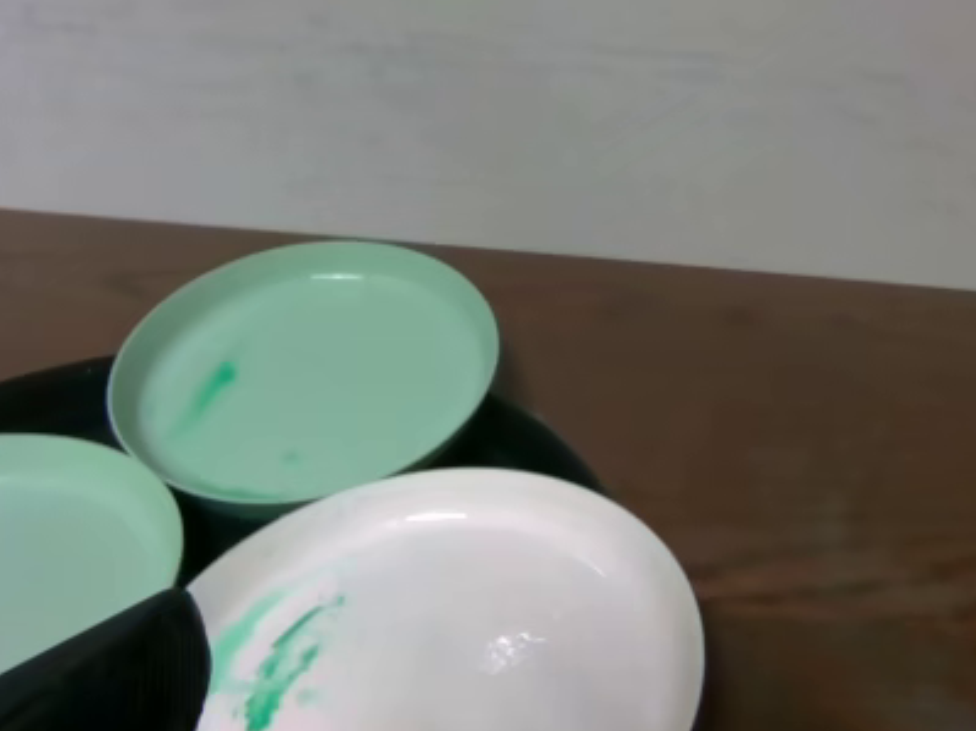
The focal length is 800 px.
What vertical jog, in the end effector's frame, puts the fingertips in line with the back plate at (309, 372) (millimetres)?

98 mm down

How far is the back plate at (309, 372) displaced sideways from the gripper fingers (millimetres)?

142 mm to the left

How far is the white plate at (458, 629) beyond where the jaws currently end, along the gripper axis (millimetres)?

150 mm

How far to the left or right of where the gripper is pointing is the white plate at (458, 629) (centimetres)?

4.7 cm to the left

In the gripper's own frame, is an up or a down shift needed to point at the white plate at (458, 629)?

down

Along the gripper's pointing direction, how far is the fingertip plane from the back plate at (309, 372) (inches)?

11.5 in

